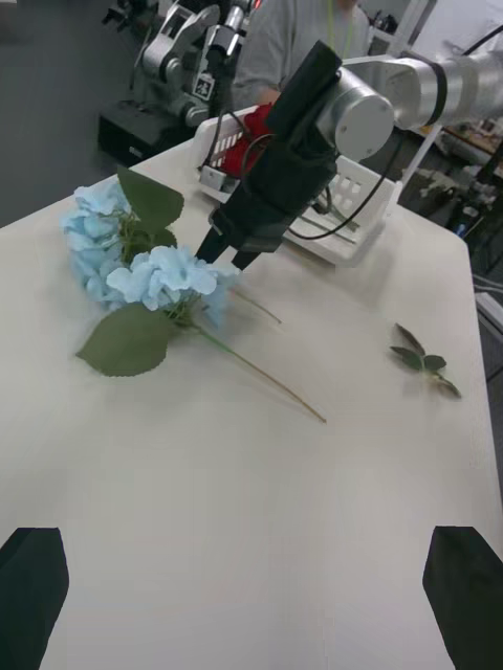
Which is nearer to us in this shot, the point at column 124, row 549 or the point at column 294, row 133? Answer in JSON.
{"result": "point at column 124, row 549"}
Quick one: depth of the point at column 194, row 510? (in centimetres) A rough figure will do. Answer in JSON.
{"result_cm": 37}
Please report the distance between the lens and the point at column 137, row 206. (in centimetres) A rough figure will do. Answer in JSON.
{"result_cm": 49}
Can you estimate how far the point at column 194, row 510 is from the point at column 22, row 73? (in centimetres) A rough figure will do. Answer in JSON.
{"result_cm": 329}
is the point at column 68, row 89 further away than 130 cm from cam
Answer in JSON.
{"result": true}
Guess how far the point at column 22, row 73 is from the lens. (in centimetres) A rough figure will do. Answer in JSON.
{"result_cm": 266}
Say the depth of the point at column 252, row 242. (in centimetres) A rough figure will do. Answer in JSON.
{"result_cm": 50}
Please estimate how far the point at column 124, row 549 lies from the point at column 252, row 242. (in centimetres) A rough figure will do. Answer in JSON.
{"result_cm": 35}
